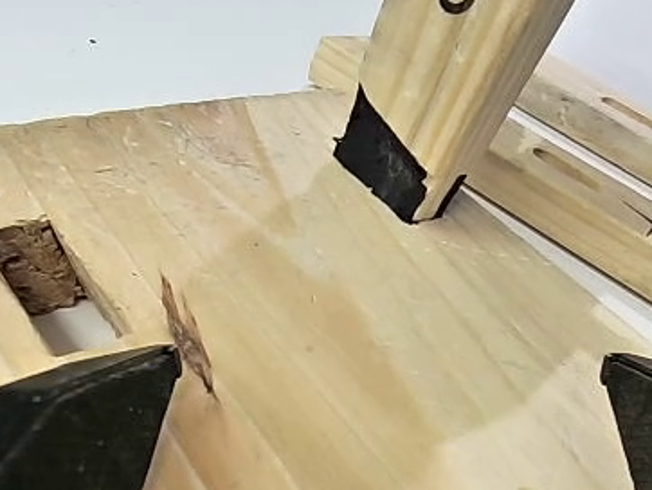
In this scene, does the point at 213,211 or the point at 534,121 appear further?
the point at 534,121

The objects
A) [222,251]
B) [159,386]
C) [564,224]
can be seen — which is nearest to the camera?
[159,386]

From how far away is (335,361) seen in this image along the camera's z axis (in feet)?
0.375

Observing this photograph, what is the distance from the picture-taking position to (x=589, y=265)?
0.656 feet

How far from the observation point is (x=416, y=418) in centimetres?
10.7

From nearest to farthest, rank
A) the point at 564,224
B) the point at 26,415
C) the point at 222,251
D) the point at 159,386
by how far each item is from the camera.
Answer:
the point at 26,415, the point at 159,386, the point at 222,251, the point at 564,224

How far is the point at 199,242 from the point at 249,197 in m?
0.023

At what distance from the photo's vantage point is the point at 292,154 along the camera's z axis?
0.575ft

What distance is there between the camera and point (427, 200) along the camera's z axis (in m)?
0.165

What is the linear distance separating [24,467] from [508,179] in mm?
185

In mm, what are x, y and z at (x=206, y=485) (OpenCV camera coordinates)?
(-20, 40, 91)

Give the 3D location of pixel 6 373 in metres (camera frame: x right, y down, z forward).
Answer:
(-0.057, 0.024, 0.106)

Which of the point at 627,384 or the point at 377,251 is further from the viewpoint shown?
the point at 377,251

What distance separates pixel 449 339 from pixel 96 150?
0.336 feet

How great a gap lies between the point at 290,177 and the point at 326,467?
0.093m

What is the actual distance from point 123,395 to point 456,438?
62 millimetres

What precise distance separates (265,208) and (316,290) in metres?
0.037

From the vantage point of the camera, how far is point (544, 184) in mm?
200

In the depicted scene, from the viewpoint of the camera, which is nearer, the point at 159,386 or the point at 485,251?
the point at 159,386

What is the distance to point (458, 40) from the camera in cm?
14.7

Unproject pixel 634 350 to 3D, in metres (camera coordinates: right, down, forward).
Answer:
(0.085, 0.028, 0.139)

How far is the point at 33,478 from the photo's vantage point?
0.064 meters

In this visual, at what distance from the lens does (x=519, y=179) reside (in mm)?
205
